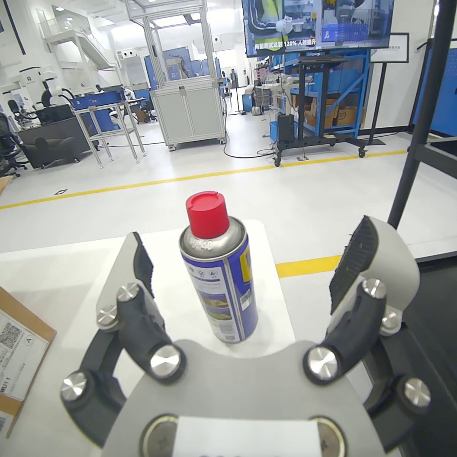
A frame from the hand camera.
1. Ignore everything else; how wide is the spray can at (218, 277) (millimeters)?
I'd estimate 57 mm.
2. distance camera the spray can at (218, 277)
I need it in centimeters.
It's roughly 17.7 cm from the lens.
